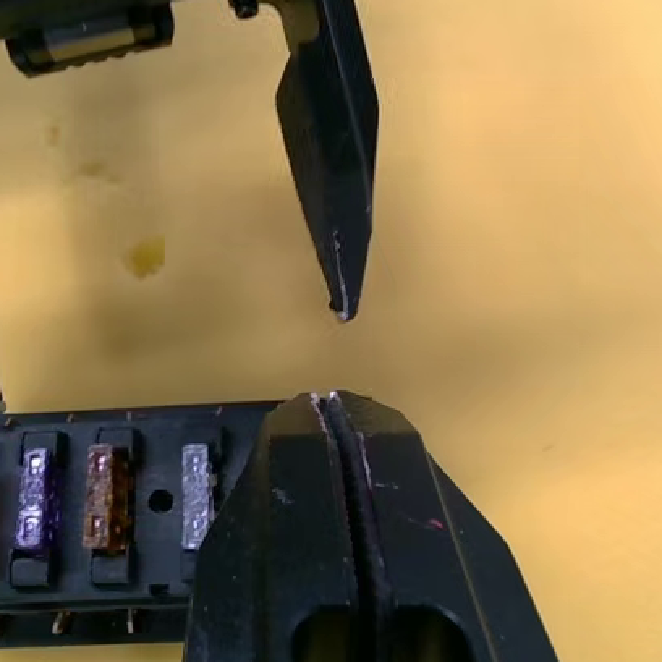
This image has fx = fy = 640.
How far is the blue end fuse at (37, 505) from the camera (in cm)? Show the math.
Real size ≈ 1.9 cm
Endpoints: (33, 553), (44, 448)
Size in pixels = √((44 - 33)² + (553 - 448)²) = 106 px
Depth = focal length · real size / size in pixels = 640 · 1.9 / 106 = 11.5 cm
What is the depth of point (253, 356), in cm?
15.9
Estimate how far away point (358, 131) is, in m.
0.121
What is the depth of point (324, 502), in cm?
6.8
